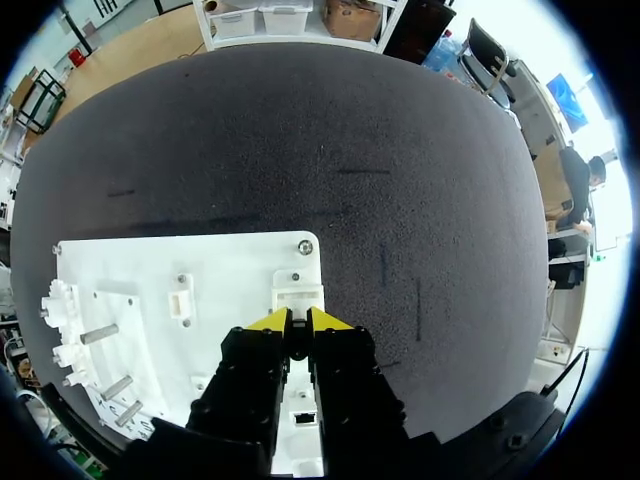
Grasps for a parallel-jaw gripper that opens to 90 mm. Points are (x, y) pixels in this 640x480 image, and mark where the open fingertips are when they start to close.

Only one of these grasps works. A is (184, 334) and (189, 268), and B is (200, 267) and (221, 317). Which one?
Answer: A

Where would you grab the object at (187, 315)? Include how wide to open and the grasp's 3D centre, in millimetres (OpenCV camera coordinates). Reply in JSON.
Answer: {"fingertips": [[164, 301], [205, 303]], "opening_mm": 34, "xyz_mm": [-84, 47, 120]}

